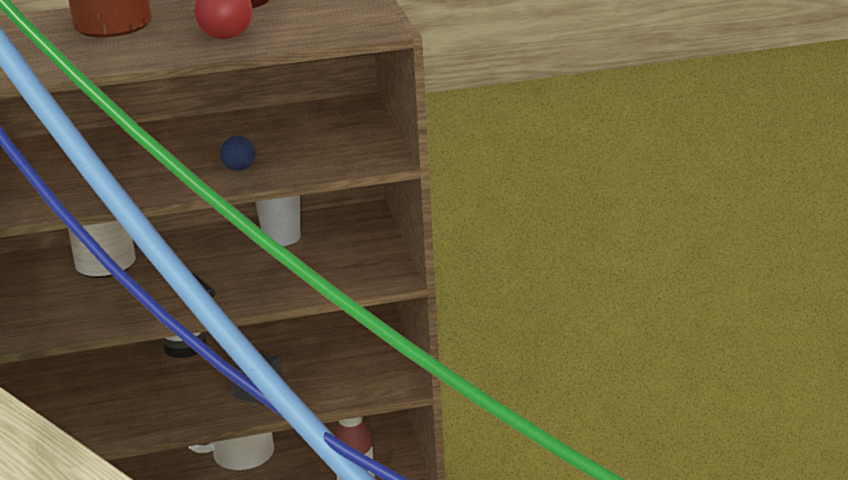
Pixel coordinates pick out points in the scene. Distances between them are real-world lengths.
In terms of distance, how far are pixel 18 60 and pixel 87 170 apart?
35 millimetres

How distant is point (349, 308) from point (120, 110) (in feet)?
0.263

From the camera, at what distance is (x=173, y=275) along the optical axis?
1.120 feet

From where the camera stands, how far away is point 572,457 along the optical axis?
0.930 ft

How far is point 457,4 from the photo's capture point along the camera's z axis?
3.314 m

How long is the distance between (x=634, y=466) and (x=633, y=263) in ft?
2.095

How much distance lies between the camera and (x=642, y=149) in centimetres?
302.3

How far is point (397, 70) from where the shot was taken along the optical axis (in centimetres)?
152.8

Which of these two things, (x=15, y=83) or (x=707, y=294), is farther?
(x=707, y=294)

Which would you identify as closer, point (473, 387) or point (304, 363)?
point (473, 387)

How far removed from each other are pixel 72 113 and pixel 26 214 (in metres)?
0.234

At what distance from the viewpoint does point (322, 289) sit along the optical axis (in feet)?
1.016

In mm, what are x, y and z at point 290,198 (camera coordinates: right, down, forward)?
(-166, -52, 1635)

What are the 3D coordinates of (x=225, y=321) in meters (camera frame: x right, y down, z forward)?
(-0.051, 0.021, 0.340)

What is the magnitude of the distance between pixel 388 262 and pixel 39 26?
0.494 m

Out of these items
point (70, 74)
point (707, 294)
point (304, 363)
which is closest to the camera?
point (70, 74)

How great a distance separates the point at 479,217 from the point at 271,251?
96.39 inches

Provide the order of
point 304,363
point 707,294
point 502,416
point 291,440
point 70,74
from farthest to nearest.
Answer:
point 707,294, point 291,440, point 304,363, point 70,74, point 502,416

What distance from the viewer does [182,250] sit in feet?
5.472

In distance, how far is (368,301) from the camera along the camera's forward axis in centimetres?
154.0

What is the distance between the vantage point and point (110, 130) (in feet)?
5.339

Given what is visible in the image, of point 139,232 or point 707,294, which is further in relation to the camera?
point 707,294

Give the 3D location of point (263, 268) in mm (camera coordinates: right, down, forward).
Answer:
(-197, 35, 1615)
